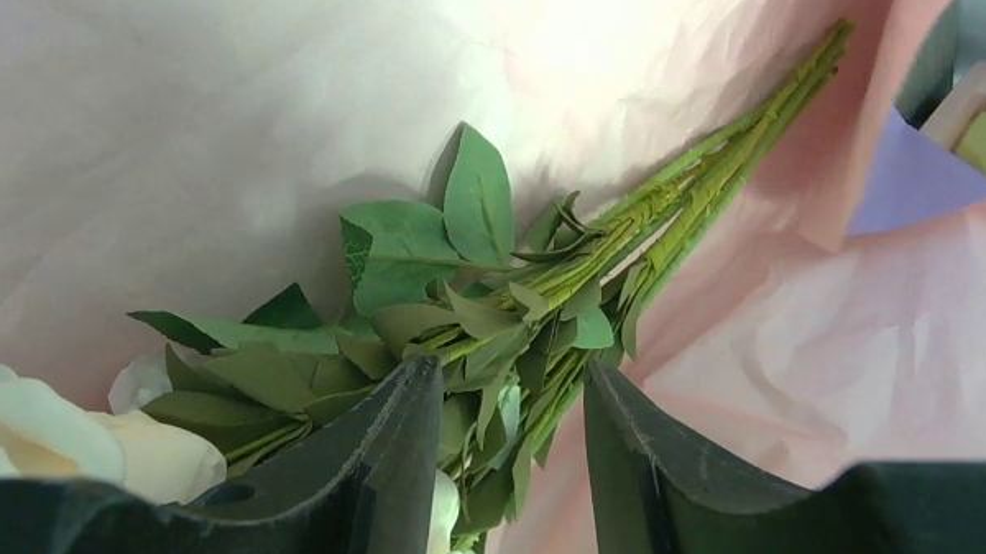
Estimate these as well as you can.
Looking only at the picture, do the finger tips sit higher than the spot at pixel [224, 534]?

yes

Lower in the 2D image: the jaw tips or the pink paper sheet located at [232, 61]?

the jaw tips

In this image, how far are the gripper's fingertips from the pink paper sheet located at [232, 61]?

87 mm

